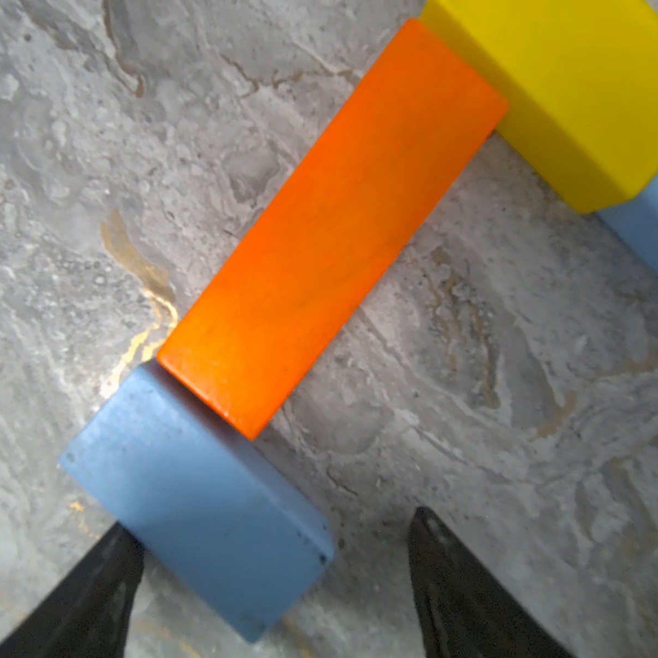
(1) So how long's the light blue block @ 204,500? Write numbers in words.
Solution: six centimetres
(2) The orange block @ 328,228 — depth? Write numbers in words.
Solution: eight centimetres
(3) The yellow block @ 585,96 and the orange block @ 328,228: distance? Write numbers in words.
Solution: six centimetres
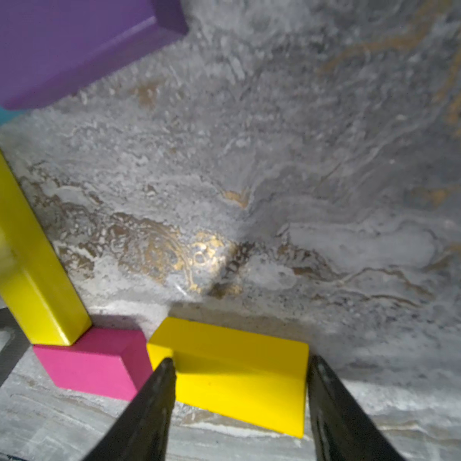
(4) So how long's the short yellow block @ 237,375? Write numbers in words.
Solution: six centimetres
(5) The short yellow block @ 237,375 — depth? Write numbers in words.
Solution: nine centimetres
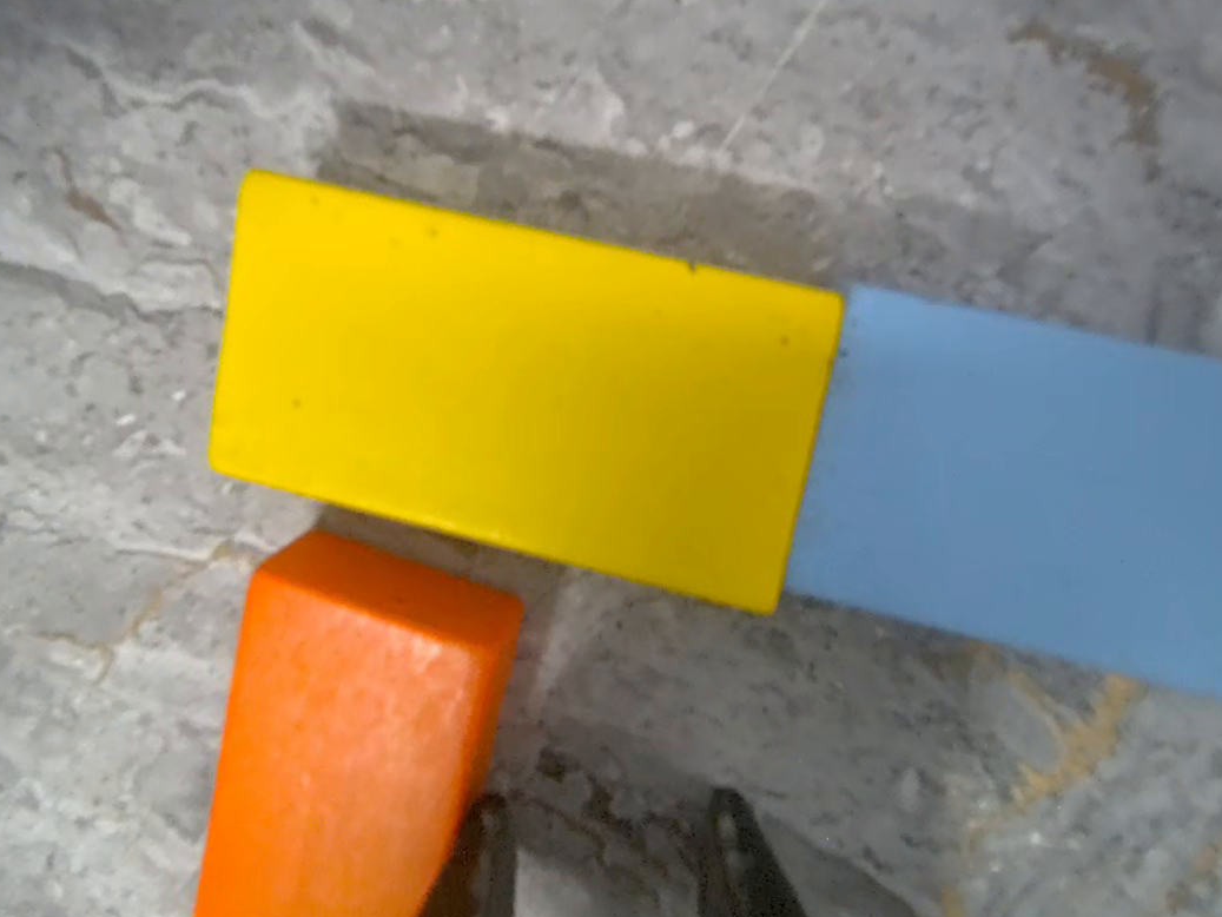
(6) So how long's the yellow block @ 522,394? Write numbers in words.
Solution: six centimetres
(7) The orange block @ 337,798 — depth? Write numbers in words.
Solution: eight centimetres
